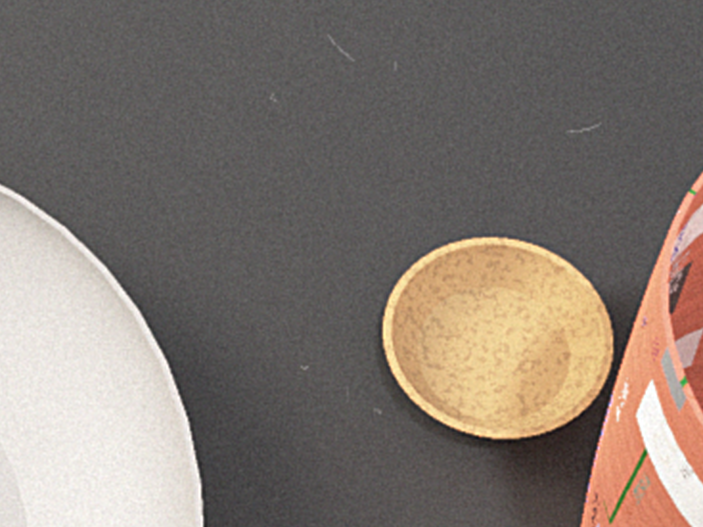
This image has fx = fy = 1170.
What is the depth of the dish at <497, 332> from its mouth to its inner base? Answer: ~1 cm.
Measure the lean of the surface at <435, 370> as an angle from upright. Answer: ~89°.
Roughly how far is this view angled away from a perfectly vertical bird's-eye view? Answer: ~33°.
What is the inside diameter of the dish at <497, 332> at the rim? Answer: ~6 cm.
